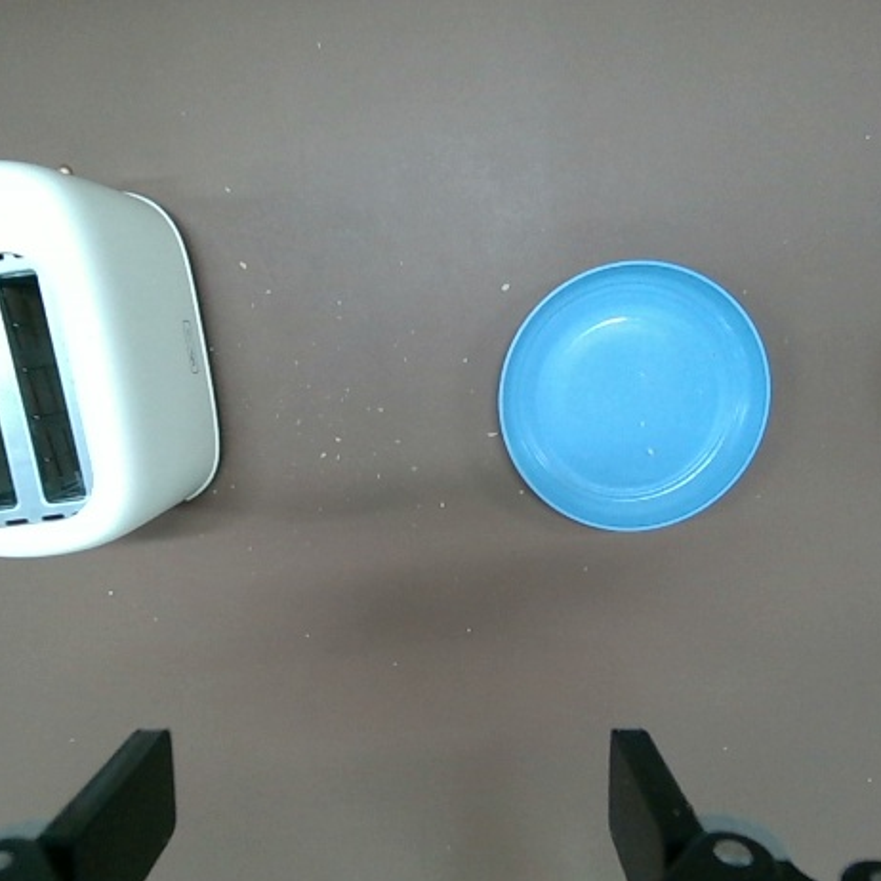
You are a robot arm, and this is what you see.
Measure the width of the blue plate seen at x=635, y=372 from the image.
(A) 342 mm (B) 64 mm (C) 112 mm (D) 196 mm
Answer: (D)
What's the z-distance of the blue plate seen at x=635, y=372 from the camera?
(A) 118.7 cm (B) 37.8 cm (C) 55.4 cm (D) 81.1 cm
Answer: (C)
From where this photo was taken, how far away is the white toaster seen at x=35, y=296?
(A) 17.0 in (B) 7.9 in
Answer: (A)
